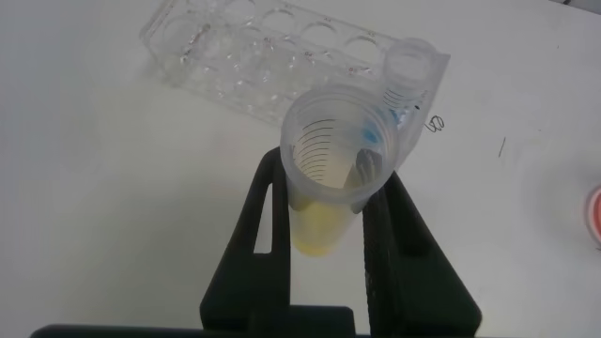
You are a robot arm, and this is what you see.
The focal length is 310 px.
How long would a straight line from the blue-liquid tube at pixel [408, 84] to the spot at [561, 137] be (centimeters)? approx 20.9 centimetres
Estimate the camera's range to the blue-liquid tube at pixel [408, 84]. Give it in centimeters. About 17.4 centimetres from the camera.
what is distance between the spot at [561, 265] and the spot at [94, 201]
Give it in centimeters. Roughly 40.9 centimetres in a straight line.
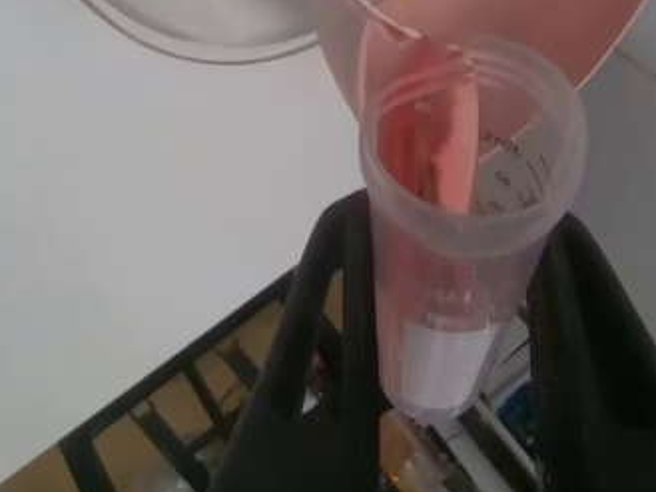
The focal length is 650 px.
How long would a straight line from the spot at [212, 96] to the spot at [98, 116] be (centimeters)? approx 4.5 centimetres
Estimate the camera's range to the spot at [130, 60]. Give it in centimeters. About 23.3 centimetres from the camera.
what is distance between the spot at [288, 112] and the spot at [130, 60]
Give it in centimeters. Roughly 8.1 centimetres in a straight line.
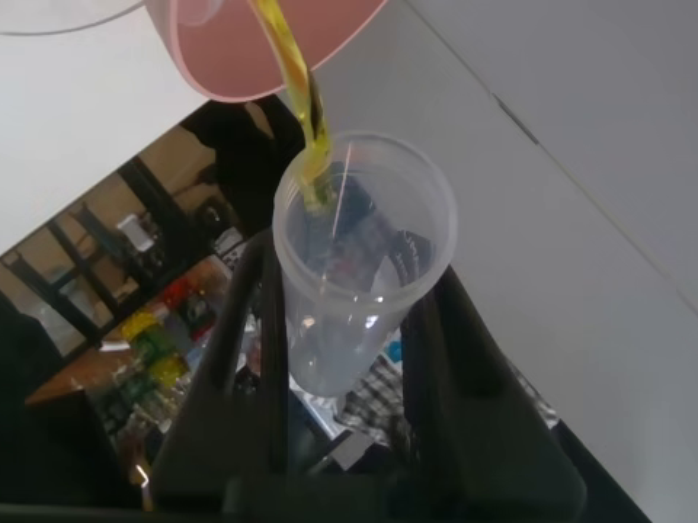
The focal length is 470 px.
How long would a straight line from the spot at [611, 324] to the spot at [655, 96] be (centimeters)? approx 21.3 centimetres
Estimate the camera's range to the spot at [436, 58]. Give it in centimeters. About 40.9 centimetres from the camera.
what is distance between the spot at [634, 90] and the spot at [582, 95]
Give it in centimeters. Roughly 3.3 centimetres in a straight line.
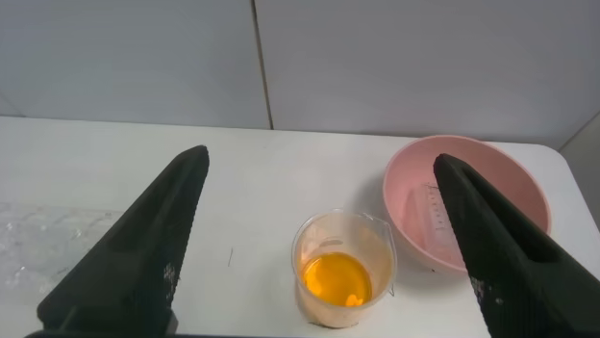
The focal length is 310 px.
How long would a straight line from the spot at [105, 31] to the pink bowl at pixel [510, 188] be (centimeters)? approx 46.7 centimetres
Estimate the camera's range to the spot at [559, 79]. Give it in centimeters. About 34.1 centimetres from the camera.
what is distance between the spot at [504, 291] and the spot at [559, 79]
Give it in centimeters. Roughly 36.9 centimetres in a straight line.
